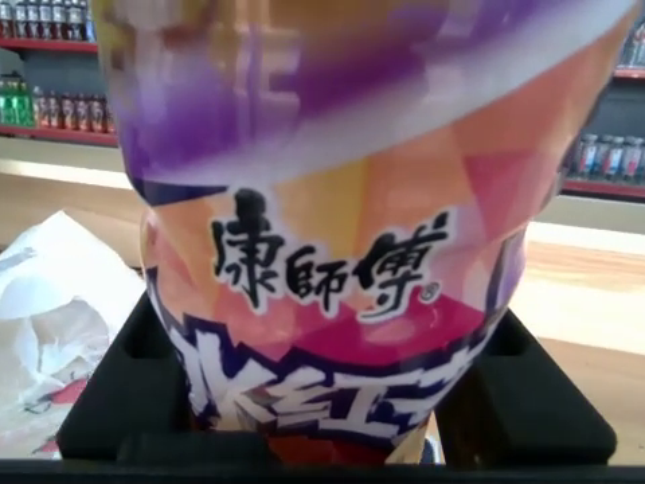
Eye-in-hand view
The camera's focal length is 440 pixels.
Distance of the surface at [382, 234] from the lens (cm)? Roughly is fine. roughly 6 centimeters
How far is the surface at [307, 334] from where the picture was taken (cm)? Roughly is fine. roughly 6 centimeters
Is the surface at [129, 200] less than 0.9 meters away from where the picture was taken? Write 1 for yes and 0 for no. 1
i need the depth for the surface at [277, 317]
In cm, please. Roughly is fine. roughly 6 centimeters
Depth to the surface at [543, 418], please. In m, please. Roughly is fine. roughly 0.07 meters
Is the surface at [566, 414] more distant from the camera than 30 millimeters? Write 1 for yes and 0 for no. 1
